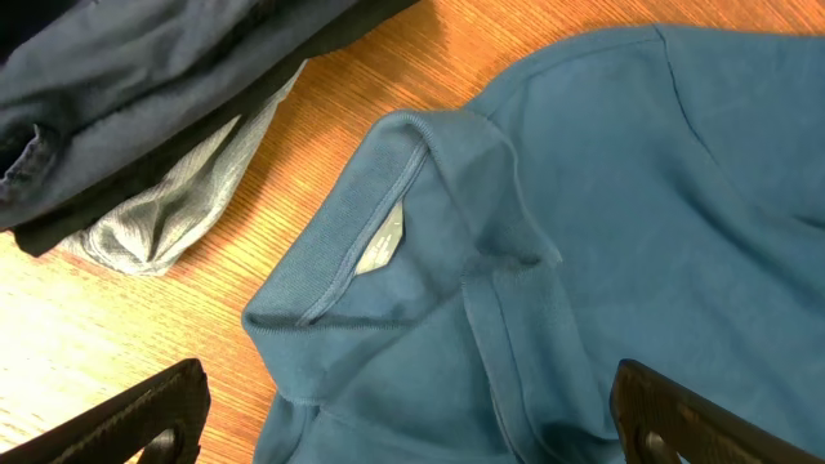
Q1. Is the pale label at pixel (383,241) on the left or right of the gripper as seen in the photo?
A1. left

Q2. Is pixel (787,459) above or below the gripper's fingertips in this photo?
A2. below

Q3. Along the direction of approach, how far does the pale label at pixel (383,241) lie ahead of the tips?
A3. ~15.2 cm

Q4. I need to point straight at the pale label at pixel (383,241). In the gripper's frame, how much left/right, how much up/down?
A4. 1.7 cm to the left, 4.2 cm down

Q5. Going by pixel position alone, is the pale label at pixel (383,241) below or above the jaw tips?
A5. above

